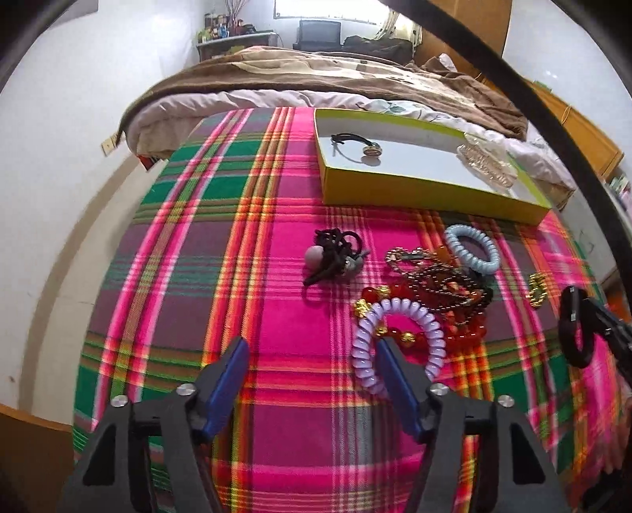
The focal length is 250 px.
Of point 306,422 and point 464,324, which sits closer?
point 306,422

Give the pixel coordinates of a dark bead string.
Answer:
(444, 276)

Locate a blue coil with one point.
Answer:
(472, 252)

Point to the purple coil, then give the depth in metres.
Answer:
[361,344], 0.113 metres

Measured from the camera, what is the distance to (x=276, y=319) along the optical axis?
0.429 feet

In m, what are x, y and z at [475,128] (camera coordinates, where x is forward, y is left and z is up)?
(0.588, -0.515, 0.431)

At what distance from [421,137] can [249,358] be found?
323 mm

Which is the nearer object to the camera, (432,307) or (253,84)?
(432,307)

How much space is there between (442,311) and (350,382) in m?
0.07

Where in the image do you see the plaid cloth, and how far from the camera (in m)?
(252, 252), 0.158 m

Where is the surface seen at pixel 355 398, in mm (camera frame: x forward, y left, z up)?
(106, -20, -70)

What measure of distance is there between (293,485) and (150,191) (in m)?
0.27

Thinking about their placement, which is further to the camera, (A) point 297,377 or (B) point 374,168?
(B) point 374,168

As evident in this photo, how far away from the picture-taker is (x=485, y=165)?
0.786 feet

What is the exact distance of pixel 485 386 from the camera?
0.351ft

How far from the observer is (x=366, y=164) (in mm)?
231

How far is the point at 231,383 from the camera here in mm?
85

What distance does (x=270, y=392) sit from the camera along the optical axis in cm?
10.6

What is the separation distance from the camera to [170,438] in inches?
1.79

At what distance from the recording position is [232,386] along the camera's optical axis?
8.5 cm

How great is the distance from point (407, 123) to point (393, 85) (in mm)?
702
